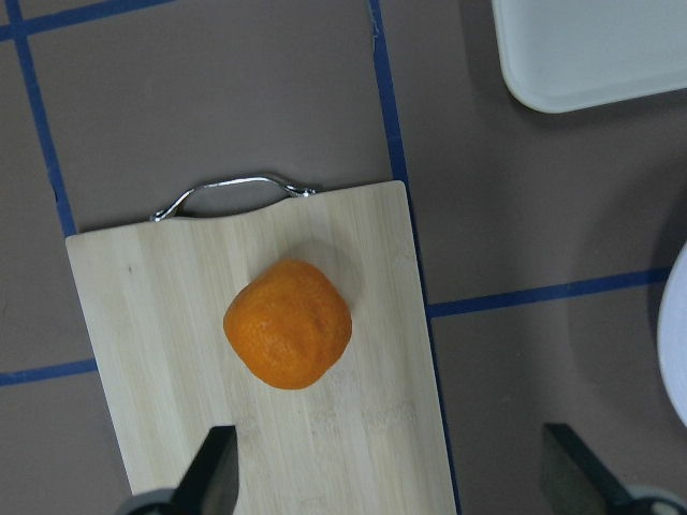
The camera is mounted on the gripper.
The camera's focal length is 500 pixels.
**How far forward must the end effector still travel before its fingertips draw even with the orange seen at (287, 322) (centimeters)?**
11.5 cm

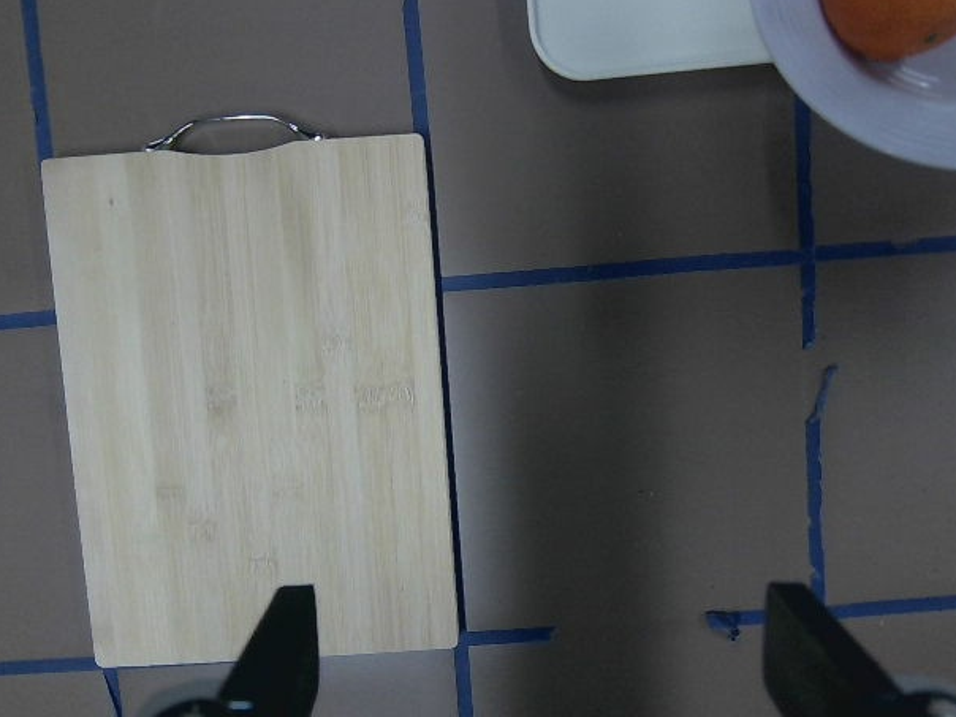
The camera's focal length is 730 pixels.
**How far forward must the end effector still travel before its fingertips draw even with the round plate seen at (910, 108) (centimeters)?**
20.3 cm

